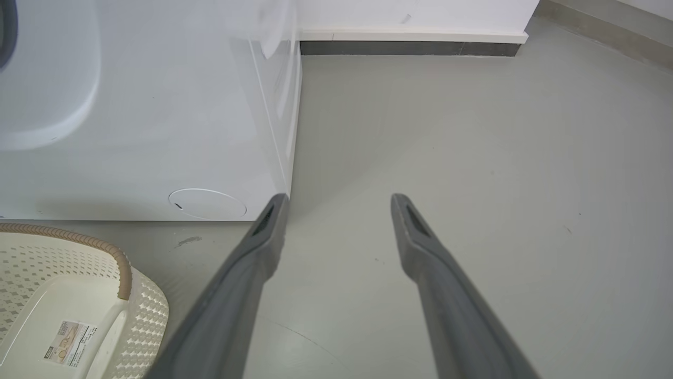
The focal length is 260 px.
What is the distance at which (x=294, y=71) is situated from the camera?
58.7 centimetres

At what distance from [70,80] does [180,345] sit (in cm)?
31.7

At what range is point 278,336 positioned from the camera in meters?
0.39

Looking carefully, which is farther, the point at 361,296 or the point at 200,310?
the point at 361,296

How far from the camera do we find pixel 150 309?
1.091 ft

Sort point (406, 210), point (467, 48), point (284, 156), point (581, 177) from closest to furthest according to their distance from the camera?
point (406, 210) < point (284, 156) < point (581, 177) < point (467, 48)

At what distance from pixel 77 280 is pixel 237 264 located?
1.796 feet

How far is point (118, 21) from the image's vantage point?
0.586ft

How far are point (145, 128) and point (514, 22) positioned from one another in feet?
3.09

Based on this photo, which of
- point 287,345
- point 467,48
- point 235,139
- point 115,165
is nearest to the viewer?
point 235,139

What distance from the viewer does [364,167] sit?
22.51 inches

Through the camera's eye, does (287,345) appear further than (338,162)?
No

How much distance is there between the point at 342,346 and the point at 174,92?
389mm

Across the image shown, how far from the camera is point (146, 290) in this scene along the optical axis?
332mm

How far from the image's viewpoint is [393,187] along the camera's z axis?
21.22 inches

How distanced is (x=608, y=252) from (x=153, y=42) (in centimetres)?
73.0

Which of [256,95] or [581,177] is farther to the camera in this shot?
[581,177]

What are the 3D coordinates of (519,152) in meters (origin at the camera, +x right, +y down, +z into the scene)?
(0.425, -0.076, 0.591)

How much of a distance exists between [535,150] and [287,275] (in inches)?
24.17

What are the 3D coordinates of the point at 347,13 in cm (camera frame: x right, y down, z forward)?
(3.4, -48.3, 72.6)

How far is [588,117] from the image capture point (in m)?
0.66

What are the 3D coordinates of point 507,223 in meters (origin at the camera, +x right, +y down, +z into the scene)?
(0.329, 0.073, 0.491)

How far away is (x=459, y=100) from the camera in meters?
0.69
